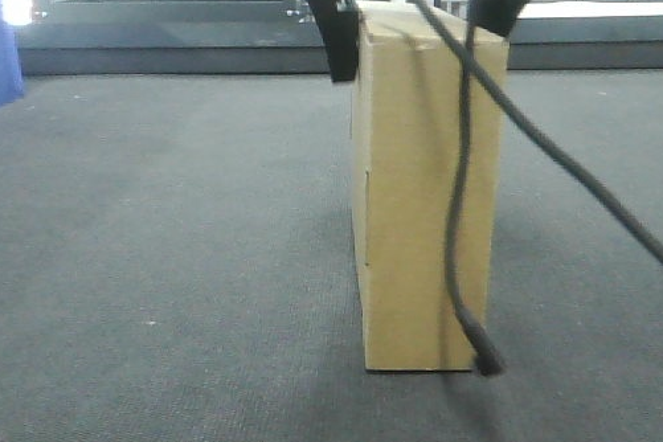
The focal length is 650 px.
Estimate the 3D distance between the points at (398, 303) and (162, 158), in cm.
46.2
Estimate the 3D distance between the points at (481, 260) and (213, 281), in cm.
19.6
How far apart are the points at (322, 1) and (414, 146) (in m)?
0.111
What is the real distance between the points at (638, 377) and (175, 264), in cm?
29.4
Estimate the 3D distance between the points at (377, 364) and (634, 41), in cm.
88.9
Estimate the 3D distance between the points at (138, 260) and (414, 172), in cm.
25.2
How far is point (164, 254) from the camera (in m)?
0.456
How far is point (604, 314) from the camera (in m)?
0.364
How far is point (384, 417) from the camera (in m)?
0.286
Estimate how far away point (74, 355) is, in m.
0.341
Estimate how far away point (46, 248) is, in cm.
47.1
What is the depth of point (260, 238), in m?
0.479
